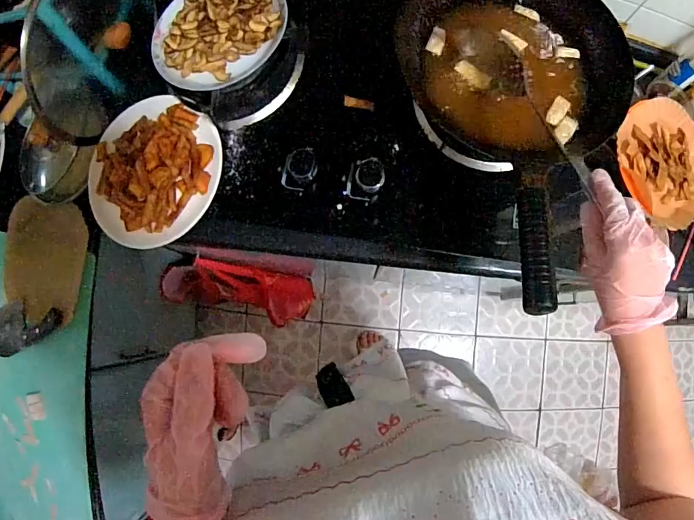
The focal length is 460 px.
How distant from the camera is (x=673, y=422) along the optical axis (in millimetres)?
321

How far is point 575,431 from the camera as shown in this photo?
1382 mm

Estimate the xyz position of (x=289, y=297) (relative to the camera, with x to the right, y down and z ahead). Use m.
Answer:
(-0.149, 0.094, 1.162)

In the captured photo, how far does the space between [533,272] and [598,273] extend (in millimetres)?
65

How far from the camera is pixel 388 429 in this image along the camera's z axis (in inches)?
13.81

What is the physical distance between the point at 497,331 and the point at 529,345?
0.127 metres

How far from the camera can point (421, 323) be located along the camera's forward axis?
57.41 inches

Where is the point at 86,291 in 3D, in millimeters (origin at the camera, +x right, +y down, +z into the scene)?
(-461, 55, 702)

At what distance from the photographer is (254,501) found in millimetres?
302

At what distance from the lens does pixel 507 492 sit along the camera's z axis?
0.238 meters

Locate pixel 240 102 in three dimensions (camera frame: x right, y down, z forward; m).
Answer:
(-0.165, -0.224, 0.634)

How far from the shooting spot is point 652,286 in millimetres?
330

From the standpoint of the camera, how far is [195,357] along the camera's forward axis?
27.1cm

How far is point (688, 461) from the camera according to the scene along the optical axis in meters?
0.312
